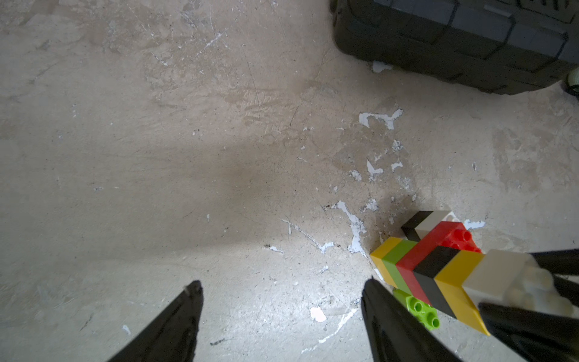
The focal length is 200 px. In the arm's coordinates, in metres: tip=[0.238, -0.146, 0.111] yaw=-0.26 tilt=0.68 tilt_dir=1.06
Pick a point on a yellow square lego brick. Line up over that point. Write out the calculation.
Yellow square lego brick: pixel (449, 279)
Where the gripper would land: (266, 254)
Offset right in the image ~ 0.108 m
Offset up in the image ~ -0.005 m
Image right, in the arm's axes = (cos(yaw), sin(yaw)) = (cos(-0.26), sin(-0.26)) = (0.966, -0.257)
Image up, in the arm's axes = (-sin(yaw), cos(yaw)) = (0.257, 0.966)
Move = offset right * image right + offset up * image up = 0.108 * (0.966, -0.257) + (-0.005) * (0.257, 0.966) = (0.103, -0.033) m
Goal = tip + move = (0.238, -0.146) + (0.103, -0.033) = (0.341, -0.179) m
Length of the move = sqrt(0.103**2 + (-0.033)**2) = 0.108 m
Lined up before moving (within 0.02 m)? 0.108 >= 0.02, so no
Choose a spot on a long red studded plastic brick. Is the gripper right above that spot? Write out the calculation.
Long red studded plastic brick: pixel (449, 235)
Where the gripper would land: (266, 254)
Offset right in the image ~ 0.142 m
Offset up in the image ~ 0.018 m
Image right, in the arm's axes = (cos(yaw), sin(yaw)) = (cos(-0.26), sin(-0.26)) = (0.966, -0.257)
Image up, in the arm's axes = (-sin(yaw), cos(yaw)) = (0.257, 0.966)
Move = offset right * image right + offset up * image up = 0.142 * (0.966, -0.257) + 0.018 * (0.257, 0.966) = (0.142, -0.019) m
Goal = tip + move = (0.238, -0.146) + (0.142, -0.019) = (0.380, -0.165) m
Length of the move = sqrt(0.142**2 + (-0.019)**2) = 0.143 m
Lined up (within 0.02 m)? 0.143 >= 0.02, so no
